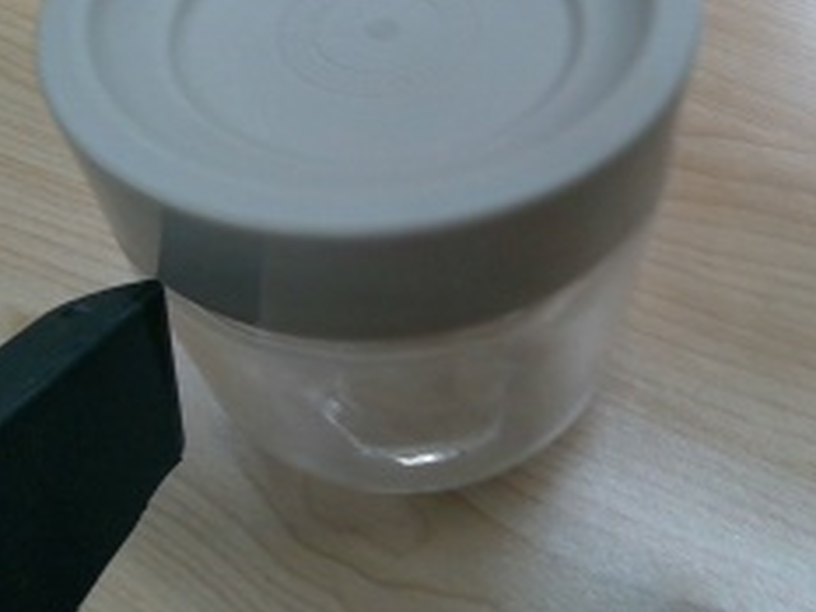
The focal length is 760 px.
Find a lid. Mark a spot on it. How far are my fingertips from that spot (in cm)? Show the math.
Where the fingertips would meet: pixel (538, 306), depth ≈ 11.2 cm
Lid: pixel (369, 29), depth ≈ 9.9 cm
Ahead = object depth − fingertip depth = 9.9 − 11.2 = -1.3 cm
Right of the fingertips ≈ -2.3 cm
Down from the fingertips ≈ -3.7 cm
Distance = √(ahead² + right² + down²) = √((-1.3)² + (-2.3)² + (-3.7)²) = 4.5 cm
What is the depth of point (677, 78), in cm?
8.5
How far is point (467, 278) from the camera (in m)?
0.078
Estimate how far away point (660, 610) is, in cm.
13.2
